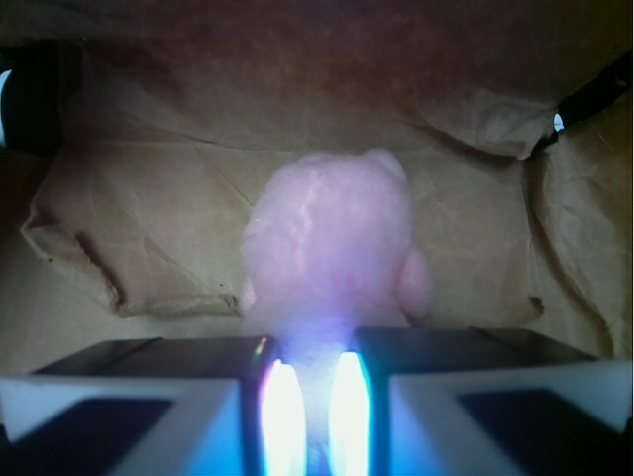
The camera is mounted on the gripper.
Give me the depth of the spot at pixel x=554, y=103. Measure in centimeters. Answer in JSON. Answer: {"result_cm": 8.5}
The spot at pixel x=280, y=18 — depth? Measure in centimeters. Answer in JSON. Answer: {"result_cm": 8.2}
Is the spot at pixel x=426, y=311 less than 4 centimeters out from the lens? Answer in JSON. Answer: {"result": false}
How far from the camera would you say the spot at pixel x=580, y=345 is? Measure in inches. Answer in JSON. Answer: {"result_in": 3.5}
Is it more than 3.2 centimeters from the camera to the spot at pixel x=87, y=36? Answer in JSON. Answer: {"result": true}
